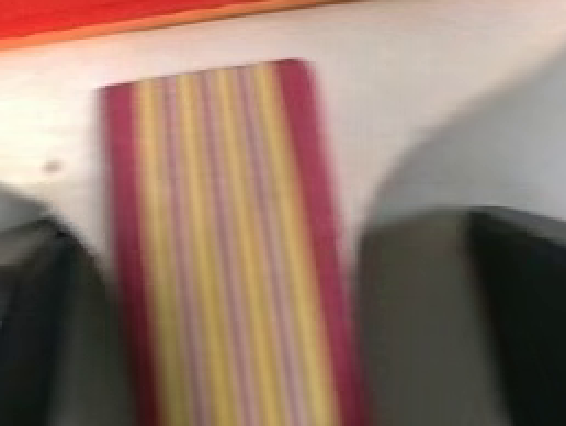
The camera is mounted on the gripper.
Any idea how far point (159, 126) is from point (180, 372)?
(A) 2.6 cm
(B) 5.6 cm
Answer:
A
What's the depth to point (442, 31)?
(A) 5.3 cm
(B) 2.8 cm
(C) 10.0 cm
(D) 1.5 cm
Answer:
C
Please report the distance between the lens and point (180, 372).
(A) 8.4 cm
(B) 4.2 cm
Answer:
A
What's the distance from my viewpoint to point (391, 148)?
(A) 6.1 cm
(B) 24.8 cm
(C) 15.5 cm
(D) 9.7 cm
Answer:
D
What's the depth of point (542, 271) in this frame?
(A) 9.0 cm
(B) 4.3 cm
Answer:
A
